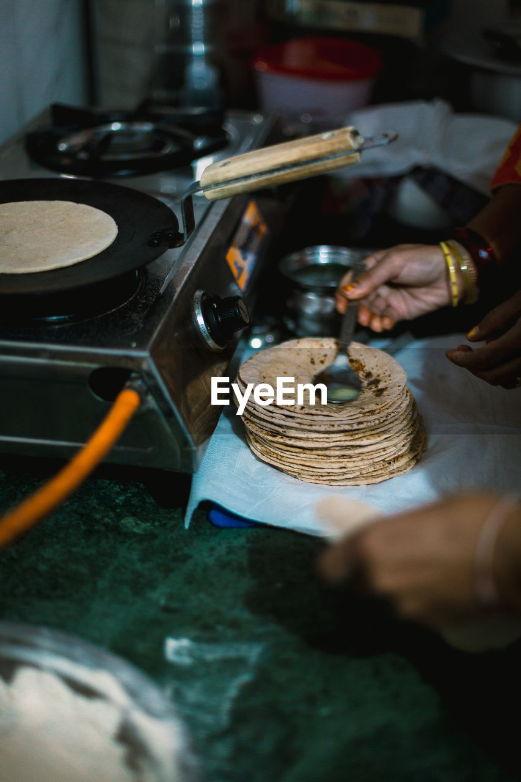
* **the white plastic bucket depth from viewpoint (m):** 1.32
* **proximity winner pixel (155, 600) vs the yellow bangle at pixel (451, 274):** pixel (155, 600)
* **range offset the stainless steel container at pixel (315, 287) behind pixel (69, 328) (m):** 0.21
* **range to pixel (466, 663) (m):** 0.75
